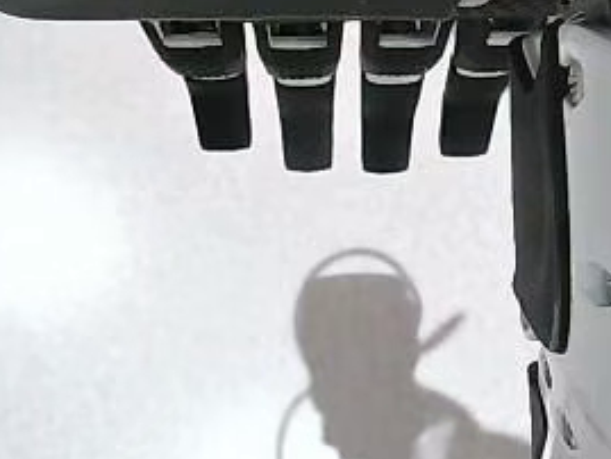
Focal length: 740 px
<question>How much distance separates the camera from pixel x=185, y=389? I need it in cm.</question>
<answer>56.1</answer>
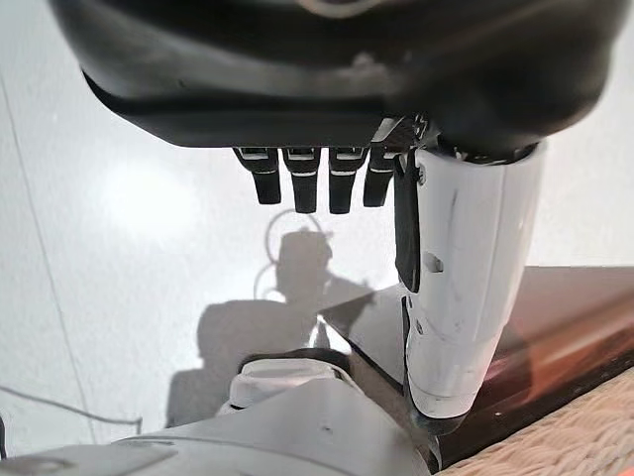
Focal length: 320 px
<question>How much distance separates the camera from pixel x=100, y=219? I need it in cm.</question>
<answer>53.5</answer>
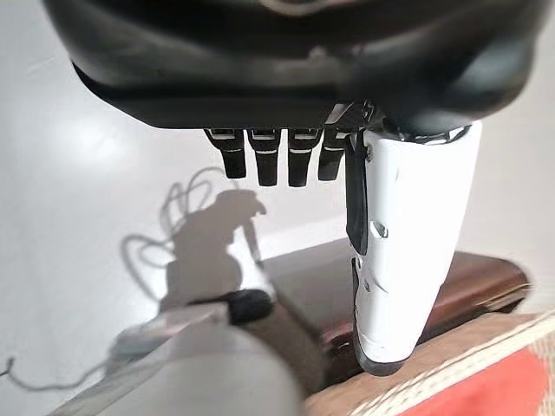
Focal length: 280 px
<question>How much distance separates the camera from pixel x=169, y=308? I need it in cm.</question>
<answer>55.0</answer>
